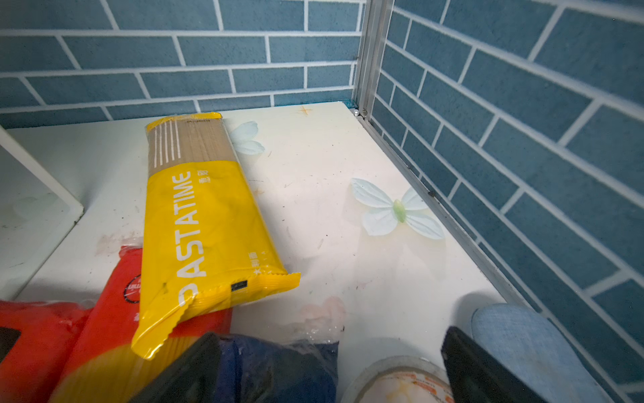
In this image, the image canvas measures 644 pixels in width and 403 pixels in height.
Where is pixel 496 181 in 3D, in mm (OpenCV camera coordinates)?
(195, -26, 254)

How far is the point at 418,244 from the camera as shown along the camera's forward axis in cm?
23.3

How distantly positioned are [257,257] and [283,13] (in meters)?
0.331

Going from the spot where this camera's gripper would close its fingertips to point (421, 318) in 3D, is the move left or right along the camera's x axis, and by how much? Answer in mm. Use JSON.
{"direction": "right", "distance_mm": 79}

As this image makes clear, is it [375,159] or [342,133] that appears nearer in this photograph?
[375,159]

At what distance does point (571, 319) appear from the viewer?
8.15 inches

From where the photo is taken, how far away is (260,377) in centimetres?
11.7

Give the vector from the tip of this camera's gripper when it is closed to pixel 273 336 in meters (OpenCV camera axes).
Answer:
(-0.037, 0.037, 0.069)

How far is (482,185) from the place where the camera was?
0.272 m

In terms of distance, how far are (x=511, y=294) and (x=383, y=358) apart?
15.2 cm

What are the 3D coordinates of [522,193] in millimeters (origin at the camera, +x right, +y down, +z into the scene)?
(204, -13, 231)

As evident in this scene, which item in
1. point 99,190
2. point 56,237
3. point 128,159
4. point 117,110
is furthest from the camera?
point 117,110

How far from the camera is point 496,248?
0.265 metres

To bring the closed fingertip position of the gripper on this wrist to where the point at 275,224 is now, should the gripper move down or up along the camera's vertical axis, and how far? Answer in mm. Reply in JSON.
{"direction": "up", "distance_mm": 34}

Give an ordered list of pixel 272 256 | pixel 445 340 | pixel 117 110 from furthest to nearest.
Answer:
1. pixel 117 110
2. pixel 272 256
3. pixel 445 340

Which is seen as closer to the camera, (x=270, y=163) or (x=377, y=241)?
(x=377, y=241)

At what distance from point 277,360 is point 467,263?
198 mm

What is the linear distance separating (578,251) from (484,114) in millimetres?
151

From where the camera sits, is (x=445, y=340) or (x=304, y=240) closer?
(x=445, y=340)

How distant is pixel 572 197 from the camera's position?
194mm

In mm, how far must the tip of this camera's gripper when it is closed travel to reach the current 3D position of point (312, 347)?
58

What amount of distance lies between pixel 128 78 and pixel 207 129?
0.165m

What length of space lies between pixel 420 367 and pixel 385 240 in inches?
4.14

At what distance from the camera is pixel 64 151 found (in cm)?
27.6

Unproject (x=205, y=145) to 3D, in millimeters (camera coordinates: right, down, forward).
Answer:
(-132, -64, 251)

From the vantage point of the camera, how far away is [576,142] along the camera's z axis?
0.186 metres

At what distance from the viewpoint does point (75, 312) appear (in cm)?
14.1
